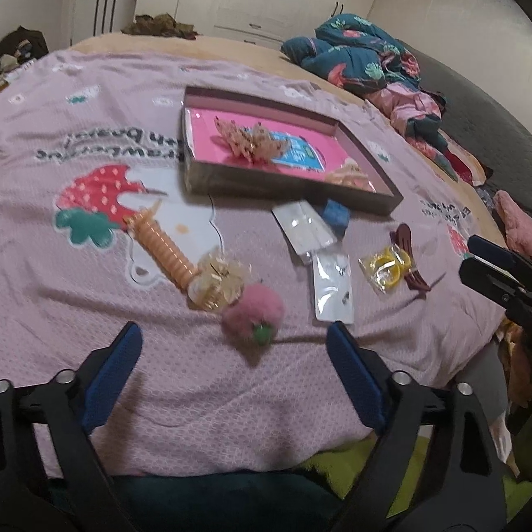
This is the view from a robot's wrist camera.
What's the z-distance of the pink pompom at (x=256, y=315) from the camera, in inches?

approx. 5.8 inches

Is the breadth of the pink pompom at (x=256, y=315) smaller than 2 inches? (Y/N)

Y

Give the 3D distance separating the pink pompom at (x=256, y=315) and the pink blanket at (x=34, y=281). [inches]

approx. 6.3 inches

